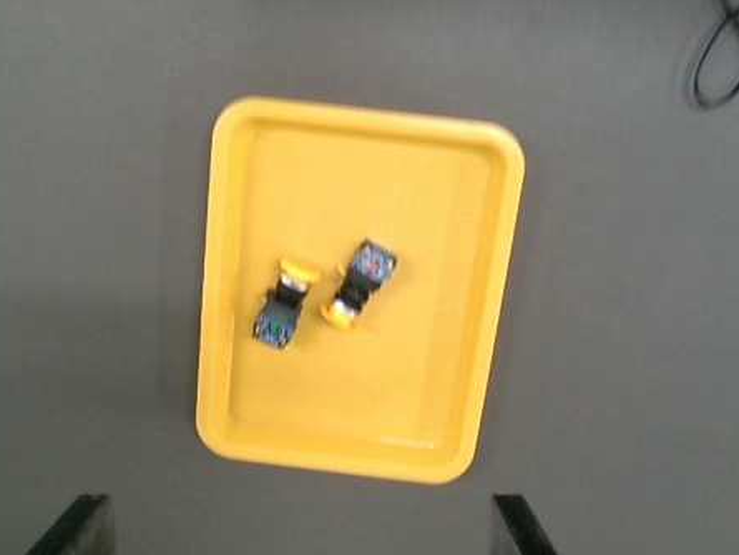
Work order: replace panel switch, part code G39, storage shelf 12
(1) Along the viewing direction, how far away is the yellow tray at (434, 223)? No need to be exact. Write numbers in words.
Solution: twenty-three inches
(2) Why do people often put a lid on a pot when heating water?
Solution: A lid keeps the heat in, so the water boils sooner.
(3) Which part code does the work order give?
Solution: The work order gives part code G39.
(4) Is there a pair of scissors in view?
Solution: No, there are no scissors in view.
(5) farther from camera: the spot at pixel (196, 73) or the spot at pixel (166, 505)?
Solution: the spot at pixel (166, 505)
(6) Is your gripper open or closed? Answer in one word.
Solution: Open
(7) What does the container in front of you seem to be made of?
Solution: It seems to be made of plastic.
